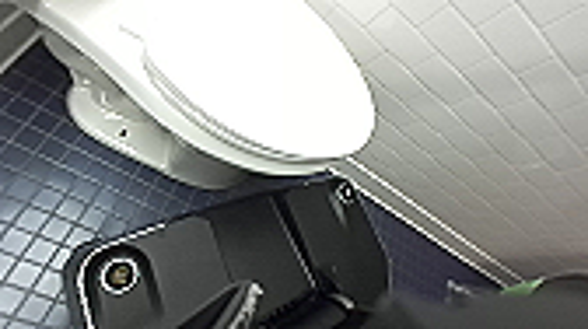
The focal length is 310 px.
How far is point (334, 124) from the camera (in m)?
0.61
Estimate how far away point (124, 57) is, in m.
0.47
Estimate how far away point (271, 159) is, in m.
0.56
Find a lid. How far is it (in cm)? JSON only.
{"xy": [253, 61], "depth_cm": 53.9}
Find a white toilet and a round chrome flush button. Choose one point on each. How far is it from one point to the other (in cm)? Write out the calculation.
White toilet: pixel (218, 89), depth ≈ 48.6 cm
Round chrome flush button: pixel (120, 274), depth ≈ 48.6 cm
Gap across the image ≈ 32.6 cm
Depth gap = 48.6 − 48.6 = 0.0 cm
Total distance = √(gap across the image² + depth gap²) = √(32.6² + 0.0²) = 32.6 cm
